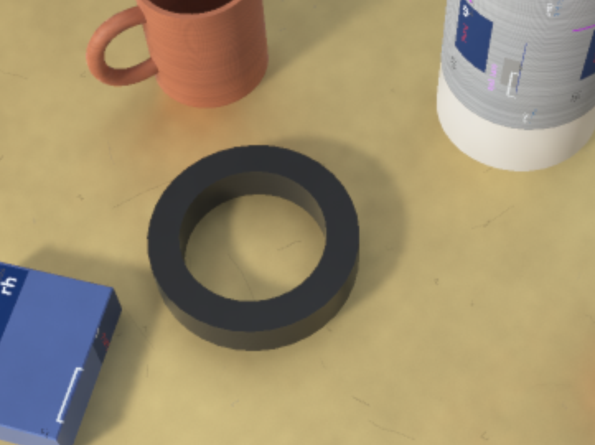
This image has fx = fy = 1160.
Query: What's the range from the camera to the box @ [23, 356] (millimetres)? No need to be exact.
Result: 564 mm.
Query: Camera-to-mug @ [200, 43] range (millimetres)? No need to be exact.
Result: 613 mm.
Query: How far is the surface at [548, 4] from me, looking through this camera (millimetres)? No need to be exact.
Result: 516 mm.
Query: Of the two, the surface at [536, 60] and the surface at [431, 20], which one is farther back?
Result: The surface at [431, 20].
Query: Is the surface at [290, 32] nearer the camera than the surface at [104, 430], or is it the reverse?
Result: The surface at [104, 430].
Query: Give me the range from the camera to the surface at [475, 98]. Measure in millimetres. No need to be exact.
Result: 596 mm.
